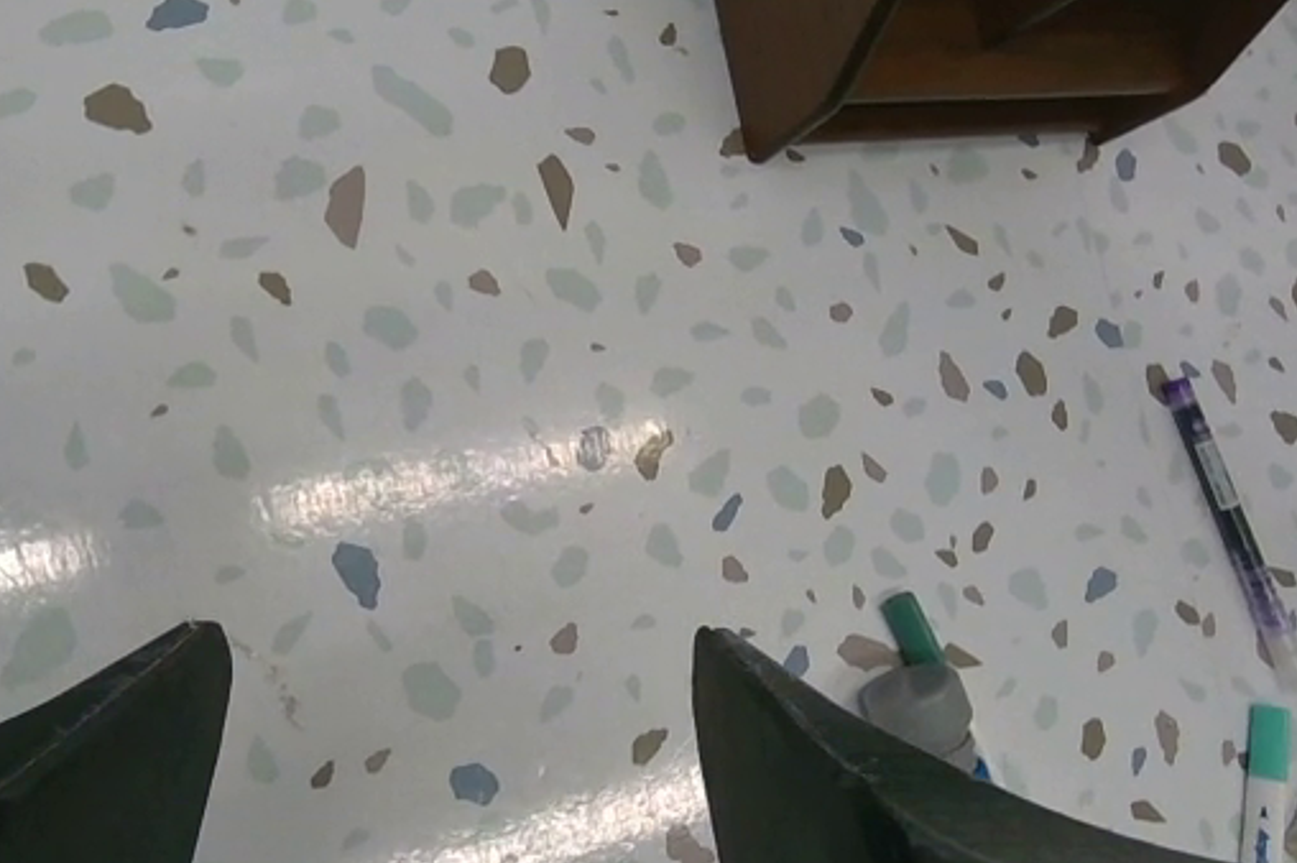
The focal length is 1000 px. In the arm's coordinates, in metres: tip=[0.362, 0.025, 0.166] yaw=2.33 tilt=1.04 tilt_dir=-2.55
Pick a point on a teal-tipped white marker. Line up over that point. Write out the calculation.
Teal-tipped white marker: at (1270, 721)
Where the gripper would land: (325, 650)
Gap right in the picture: about 0.389 m
Gap up in the picture: about -0.027 m
Picture right, in the arm's axes = (cos(yaw), sin(yaw)) = (cos(2.33), sin(2.33)) = (-0.688, 0.725)
Picture up, in the arm's axes = (-sin(yaw), cos(yaw)) = (-0.725, -0.688)
Move = gap right * picture right + gap up * picture up = 0.389 * (-0.688, 0.725) + (-0.027) * (-0.725, -0.688) = (-0.248, 0.301) m
Goal = tip + move = (0.362, 0.025) + (-0.248, 0.301) = (0.114, 0.326) m
Length of the move = sqrt((-0.248)^2 + 0.301^2) = 0.390 m
Lined up before the move (within 0.02 m)? 0.390 >= 0.02, so no
